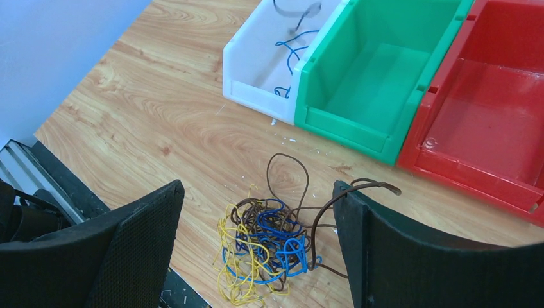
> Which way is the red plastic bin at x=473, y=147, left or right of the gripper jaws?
Right
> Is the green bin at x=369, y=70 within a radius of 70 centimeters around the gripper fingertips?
Yep
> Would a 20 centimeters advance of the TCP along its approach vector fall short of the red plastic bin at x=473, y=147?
Nope
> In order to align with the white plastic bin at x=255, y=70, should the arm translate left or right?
Left
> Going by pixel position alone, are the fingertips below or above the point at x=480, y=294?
Above
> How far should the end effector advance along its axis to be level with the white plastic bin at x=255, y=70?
27 centimeters
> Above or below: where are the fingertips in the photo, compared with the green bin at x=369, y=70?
Below
